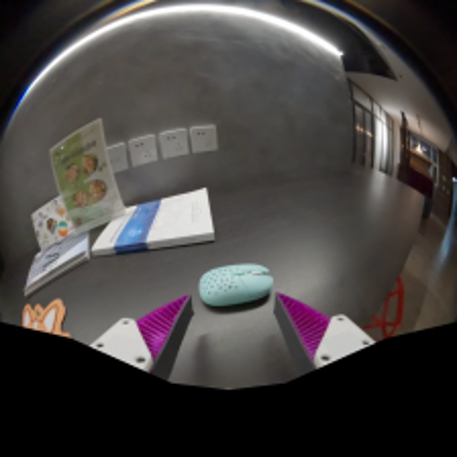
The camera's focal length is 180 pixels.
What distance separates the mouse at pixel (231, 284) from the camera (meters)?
0.220 meters
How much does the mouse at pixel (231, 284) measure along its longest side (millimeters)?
93 millimeters
